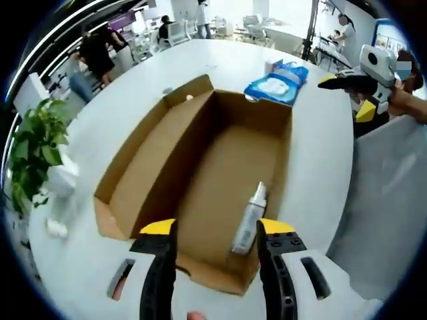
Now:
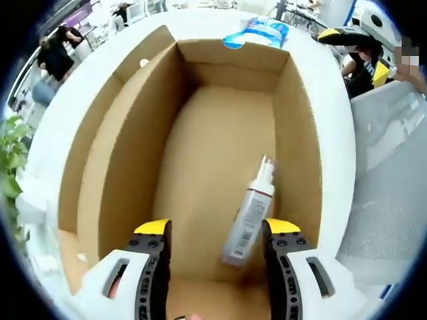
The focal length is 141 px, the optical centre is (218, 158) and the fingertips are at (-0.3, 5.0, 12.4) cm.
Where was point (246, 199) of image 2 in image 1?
[247, 210]
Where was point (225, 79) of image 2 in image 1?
[247, 120]
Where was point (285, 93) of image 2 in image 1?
[284, 138]
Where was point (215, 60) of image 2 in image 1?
[240, 107]
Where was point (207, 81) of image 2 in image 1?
[233, 120]
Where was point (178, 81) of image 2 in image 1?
[213, 117]
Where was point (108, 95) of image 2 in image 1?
[158, 113]
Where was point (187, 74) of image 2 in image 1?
[220, 113]
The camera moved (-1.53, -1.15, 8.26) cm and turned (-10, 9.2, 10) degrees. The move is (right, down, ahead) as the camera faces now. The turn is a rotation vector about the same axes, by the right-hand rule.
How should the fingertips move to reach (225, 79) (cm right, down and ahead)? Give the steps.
Match in image 1: (247, 120)
Lens distortion: too large to triangulate
Depth ≈ 19.2 cm
Right of the camera ≈ 1.1 cm
Down from the camera ≈ -12.3 cm
From the fingertips = (right, down, depth) - fingertips = (1.1, -12.3, 19.2) - (-0.3, 5.0, 12.4) = (1.4, -17.3, 6.8) cm
Between the fingers? no
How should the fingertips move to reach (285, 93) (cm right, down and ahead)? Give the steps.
Match in image 1: (284, 138)
Lens distortion: too large to triangulate
Depth ≈ 14.9 cm
Right of the camera ≈ 8.5 cm
Down from the camera ≈ -8.3 cm
From the fingertips = (right, down, depth) - fingertips = (8.5, -8.3, 14.9) - (-0.3, 5.0, 12.4) = (8.8, -13.3, 2.5) cm
Between the fingers? no
